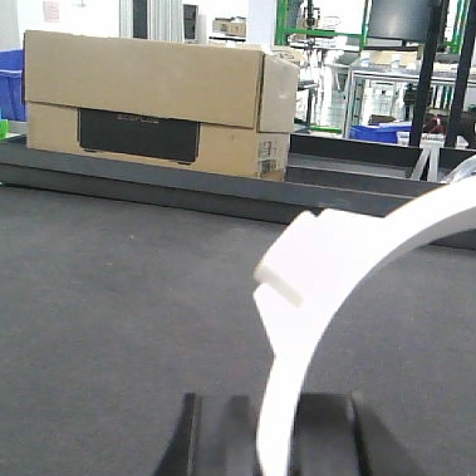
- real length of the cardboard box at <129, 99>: 50.6 centimetres
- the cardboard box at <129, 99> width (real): 21.4 centimetres
